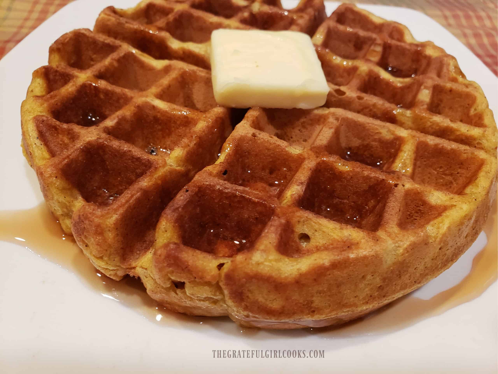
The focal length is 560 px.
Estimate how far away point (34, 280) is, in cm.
17.4
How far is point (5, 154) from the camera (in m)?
0.208
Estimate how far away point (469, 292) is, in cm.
17.9
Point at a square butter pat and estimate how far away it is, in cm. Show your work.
Location: (266, 70)
Endpoints: (210, 59), (326, 82)
Apparent size = √((326 - 210)² + (82 - 59)²) = 118 px
Actual size ≈ 4.0 cm
Distance from the camera = focal length × actual size / apparent size = 560 × 4.0 / 118 = 19.0 cm
